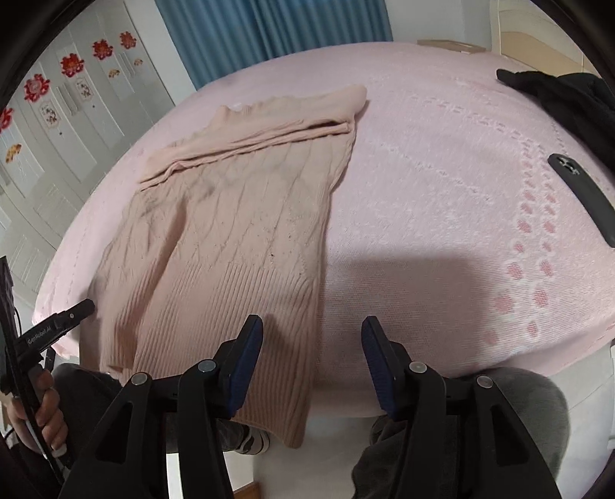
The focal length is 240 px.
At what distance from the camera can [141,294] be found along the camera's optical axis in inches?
6.49

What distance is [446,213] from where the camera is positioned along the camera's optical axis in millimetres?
159

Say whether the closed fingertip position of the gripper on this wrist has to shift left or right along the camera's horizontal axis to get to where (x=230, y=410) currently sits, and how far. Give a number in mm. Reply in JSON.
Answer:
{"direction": "left", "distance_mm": 28}

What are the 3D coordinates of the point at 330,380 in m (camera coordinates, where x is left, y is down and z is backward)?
(-0.010, 0.066, -0.119)

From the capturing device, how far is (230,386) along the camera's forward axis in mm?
69

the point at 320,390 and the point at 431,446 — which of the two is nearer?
the point at 431,446

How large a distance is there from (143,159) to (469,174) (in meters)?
0.727

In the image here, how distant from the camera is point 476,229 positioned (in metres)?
0.144

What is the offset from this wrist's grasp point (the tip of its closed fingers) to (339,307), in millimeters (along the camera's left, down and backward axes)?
(-16, -9, -11)

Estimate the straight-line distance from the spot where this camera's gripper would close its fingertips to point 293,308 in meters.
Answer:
0.016

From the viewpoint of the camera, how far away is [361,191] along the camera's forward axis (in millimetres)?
193

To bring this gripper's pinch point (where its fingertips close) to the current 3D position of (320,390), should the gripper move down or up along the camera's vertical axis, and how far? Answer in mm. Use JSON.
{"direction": "down", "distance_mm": 36}

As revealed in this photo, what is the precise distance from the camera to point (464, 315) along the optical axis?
116 millimetres

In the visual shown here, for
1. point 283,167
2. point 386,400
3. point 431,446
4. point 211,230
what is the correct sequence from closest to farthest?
point 431,446, point 386,400, point 211,230, point 283,167

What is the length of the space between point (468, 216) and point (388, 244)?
73 mm

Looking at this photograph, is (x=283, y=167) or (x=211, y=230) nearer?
(x=211, y=230)

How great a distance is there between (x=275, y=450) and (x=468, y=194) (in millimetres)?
665

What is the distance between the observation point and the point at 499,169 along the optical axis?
0.573 ft

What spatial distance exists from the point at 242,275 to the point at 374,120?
0.264 m

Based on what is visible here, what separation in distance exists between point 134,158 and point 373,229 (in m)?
0.817

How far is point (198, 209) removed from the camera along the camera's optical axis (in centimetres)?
21.0

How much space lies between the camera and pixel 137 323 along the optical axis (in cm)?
15.4

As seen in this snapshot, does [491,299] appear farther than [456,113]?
No

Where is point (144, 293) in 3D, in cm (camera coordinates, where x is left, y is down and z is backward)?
(14.3, 2.7, -16.6)

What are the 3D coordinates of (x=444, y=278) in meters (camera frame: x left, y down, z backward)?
(-0.084, 0.011, -0.133)

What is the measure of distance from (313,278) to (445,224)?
104mm

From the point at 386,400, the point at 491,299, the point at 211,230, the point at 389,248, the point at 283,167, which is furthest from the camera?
the point at 283,167
